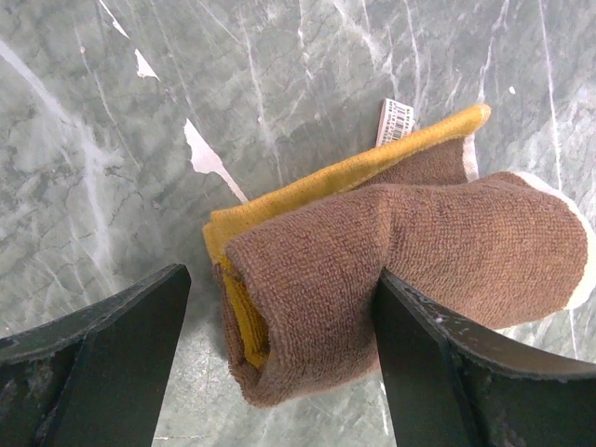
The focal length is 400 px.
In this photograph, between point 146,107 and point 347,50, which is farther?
point 347,50

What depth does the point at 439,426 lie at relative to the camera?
0.264ft

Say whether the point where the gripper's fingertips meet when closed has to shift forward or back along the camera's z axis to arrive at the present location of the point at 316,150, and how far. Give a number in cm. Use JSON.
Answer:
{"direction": "forward", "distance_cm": 2.7}

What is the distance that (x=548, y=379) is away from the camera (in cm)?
4.6

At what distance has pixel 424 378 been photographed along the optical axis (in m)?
0.089

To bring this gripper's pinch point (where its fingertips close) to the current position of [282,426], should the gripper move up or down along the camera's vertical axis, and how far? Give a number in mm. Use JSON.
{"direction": "down", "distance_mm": 74}

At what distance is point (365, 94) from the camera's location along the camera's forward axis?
0.184 metres

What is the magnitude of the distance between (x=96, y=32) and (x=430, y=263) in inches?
5.45

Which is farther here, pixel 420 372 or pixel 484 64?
pixel 484 64

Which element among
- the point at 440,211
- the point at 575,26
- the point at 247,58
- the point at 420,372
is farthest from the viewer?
the point at 575,26

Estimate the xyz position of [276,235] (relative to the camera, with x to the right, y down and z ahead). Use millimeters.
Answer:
(-7, 4, 125)

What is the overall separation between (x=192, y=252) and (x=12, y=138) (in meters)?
0.071

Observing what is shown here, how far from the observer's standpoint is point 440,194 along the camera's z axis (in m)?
0.145

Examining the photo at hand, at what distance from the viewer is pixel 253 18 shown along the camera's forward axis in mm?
159

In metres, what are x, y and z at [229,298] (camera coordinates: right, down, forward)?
(-0.023, 0.025, 0.135)

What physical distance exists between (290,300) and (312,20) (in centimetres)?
12.1

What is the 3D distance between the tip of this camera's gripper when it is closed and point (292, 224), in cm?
2.8

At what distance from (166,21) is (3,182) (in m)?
0.079

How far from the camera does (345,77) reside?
0.588 ft

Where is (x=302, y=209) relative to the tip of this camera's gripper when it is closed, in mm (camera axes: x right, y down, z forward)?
(9, -23, -13)

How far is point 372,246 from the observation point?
0.421ft

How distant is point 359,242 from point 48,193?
0.105 m

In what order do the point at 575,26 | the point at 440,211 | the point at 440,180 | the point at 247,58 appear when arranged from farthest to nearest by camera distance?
the point at 575,26, the point at 440,180, the point at 247,58, the point at 440,211

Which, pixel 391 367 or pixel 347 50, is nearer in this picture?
pixel 391 367

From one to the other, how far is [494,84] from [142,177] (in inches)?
7.46

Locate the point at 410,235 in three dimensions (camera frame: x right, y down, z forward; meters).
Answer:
(0.037, 0.004, 0.133)

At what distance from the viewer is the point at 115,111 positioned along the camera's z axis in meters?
0.141
